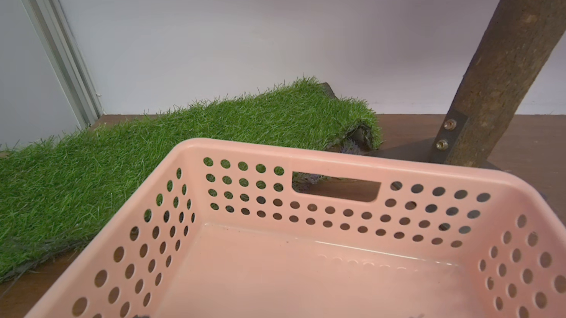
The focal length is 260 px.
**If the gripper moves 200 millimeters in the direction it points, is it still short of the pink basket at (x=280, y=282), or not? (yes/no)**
No.

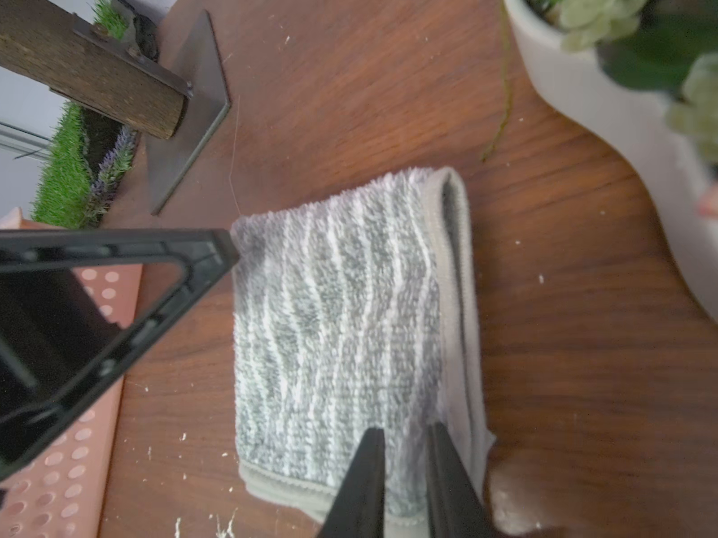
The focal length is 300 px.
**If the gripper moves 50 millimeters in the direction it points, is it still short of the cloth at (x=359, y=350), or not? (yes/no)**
No.

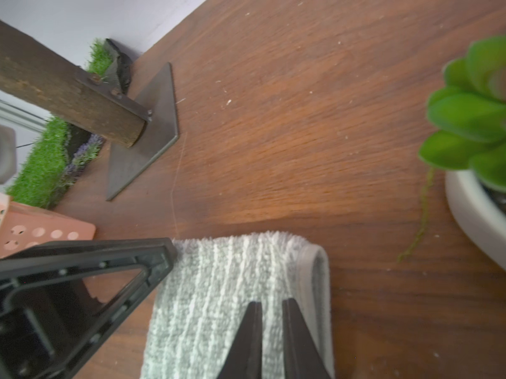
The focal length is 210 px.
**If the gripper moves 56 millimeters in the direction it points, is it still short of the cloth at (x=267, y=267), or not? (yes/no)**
No.

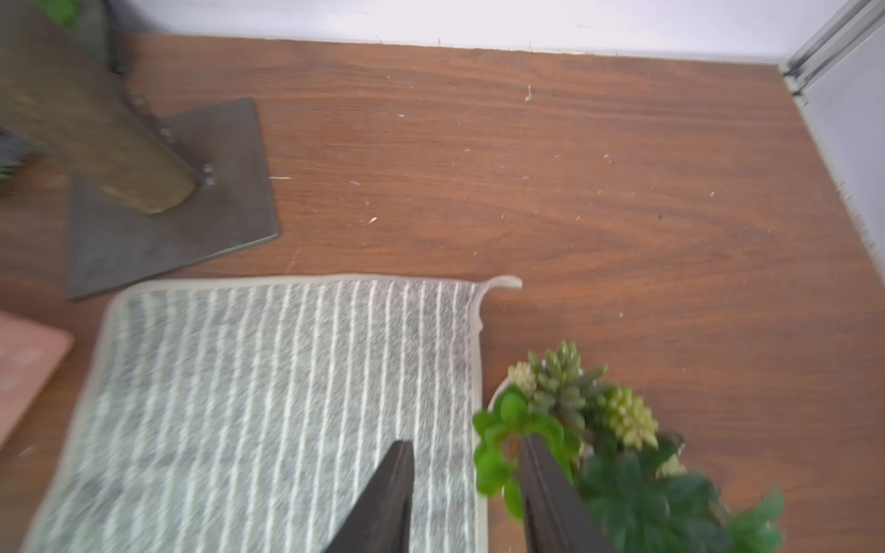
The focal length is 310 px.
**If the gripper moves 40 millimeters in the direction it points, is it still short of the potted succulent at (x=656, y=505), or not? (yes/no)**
No.

